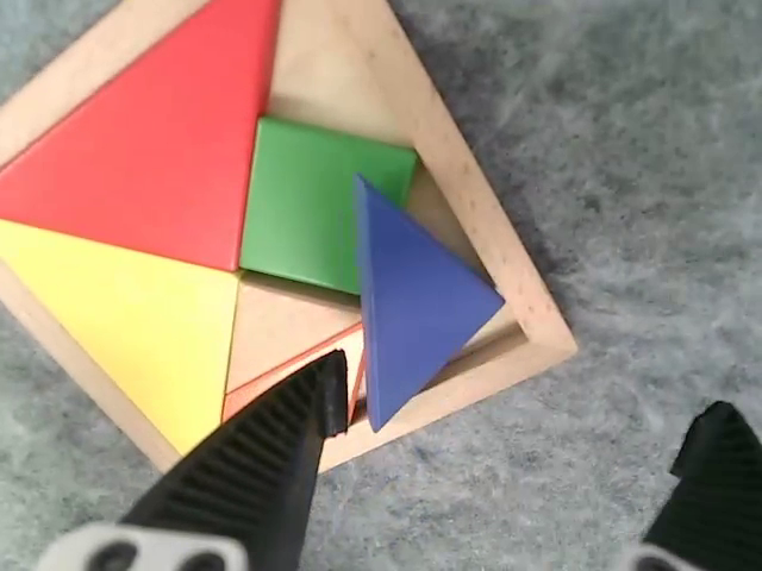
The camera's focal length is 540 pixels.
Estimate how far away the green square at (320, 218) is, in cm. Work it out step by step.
Actual span ≈ 3.8 cm
Edge pixels: (306, 282), (341, 133)
Span in the image = √((341 − 306)² + (282 − 133)²) = 153 px
Distance from the camera = focal length × actual span ÷ span in the image = 540 × 3.8 ÷ 153 = 13.4 cm
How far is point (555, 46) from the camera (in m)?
0.116
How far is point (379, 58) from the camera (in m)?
0.115
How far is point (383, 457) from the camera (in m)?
0.174
